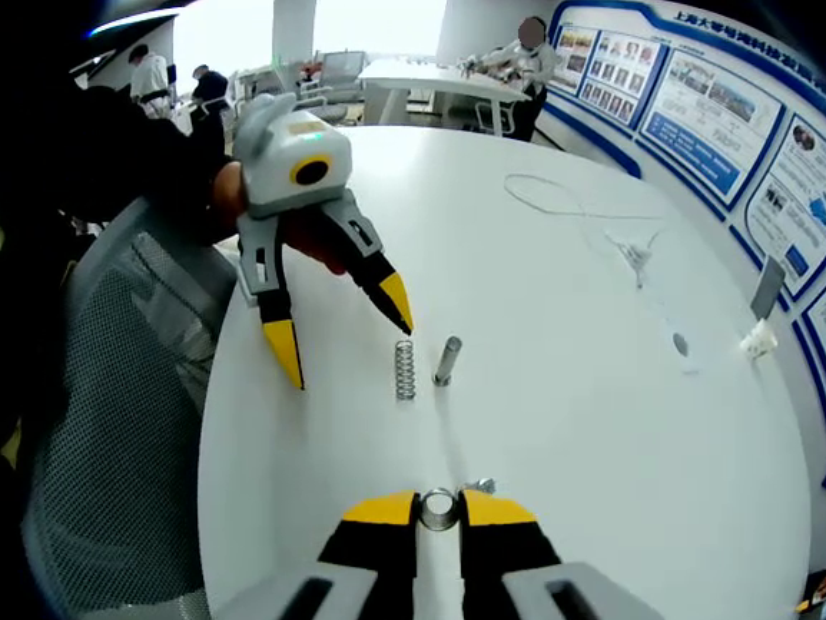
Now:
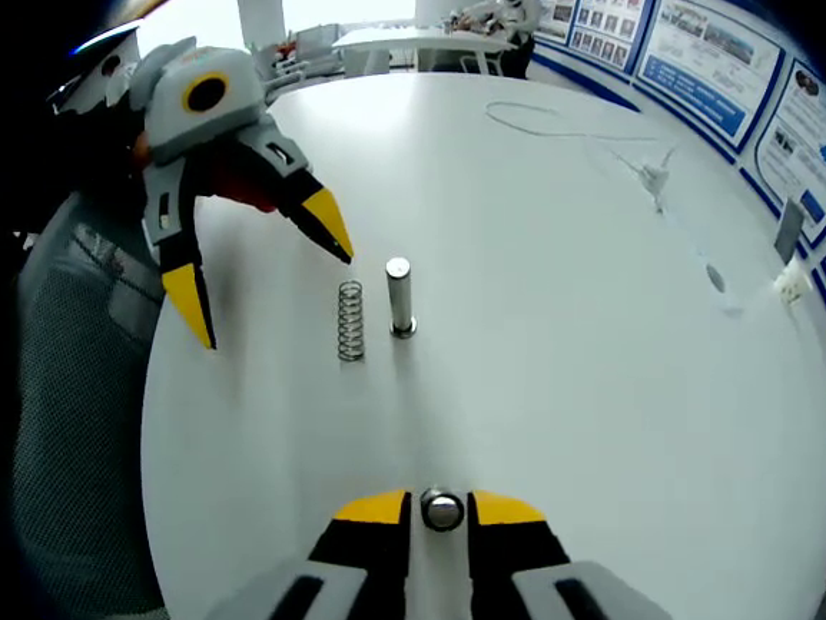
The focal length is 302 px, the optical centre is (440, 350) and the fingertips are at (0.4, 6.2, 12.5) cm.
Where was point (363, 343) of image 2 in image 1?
[414, 386]
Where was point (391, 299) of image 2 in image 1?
[440, 359]
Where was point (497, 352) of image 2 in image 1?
[505, 400]
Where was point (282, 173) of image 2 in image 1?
[363, 253]
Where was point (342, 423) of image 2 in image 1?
[398, 444]
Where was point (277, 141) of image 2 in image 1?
[356, 218]
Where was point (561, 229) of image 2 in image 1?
[557, 308]
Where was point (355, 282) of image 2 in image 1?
[408, 341]
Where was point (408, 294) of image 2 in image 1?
[454, 358]
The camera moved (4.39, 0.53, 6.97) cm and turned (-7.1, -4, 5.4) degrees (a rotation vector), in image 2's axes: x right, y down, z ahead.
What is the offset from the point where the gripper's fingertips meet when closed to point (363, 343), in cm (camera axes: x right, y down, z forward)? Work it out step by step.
Same point in image 1: (414, 386)
Lens distortion: small
Without the rotation = (414, 386) rotated by (7.1, 4, -5.4) degrees = (437, 350)
Disparity in x = 437 - 363 = 74 px
Pixels from centre = 437 - 440 = -3 px
Depth = (focal length × move right - pixels from centre × move ahead) / disparity = (302 × 4.39 - (-3) × 6.97) / 74 = (1325.78 - (-20.91)) / 74 = 1346.69 / 74 = 18.2 cm
Right of the camera = (x - centre x) × depth / focal length = (363 - 440) × 18.2 / 302 = -4.6 cm
Down from the camera = (y - centre y) × depth / focal length = (343 - 350) × 18.2 / 302 = -0.4 cm
Offset = (right, down, depth) - fingertips = (-4.6, -0.4, 18.2) - (0.4, 6.2, 12.5) = (-5.0, -6.6, 5.7) cm
Between the fingers? no
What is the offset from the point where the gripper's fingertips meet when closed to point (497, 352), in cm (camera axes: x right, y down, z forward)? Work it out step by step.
Same point in image 1: (505, 400)
Lens distortion: too large to triangulate
Estimated depth ≈ 18.6 cm
Right of the camera = (x - centre x) × depth / focal length = (497 - 440) × 18.6 / 302 = 3.5 cm
Down from the camera = (y - centre y) × depth / focal length = (352 - 350) × 18.6 / 302 = 0.1 cm
Offset = (right, down, depth) - fingertips = (3.5, 0.1, 18.6) - (0.4, 6.2, 12.5) = (3.1, -6.1, 6.1) cm
Between the fingers? no
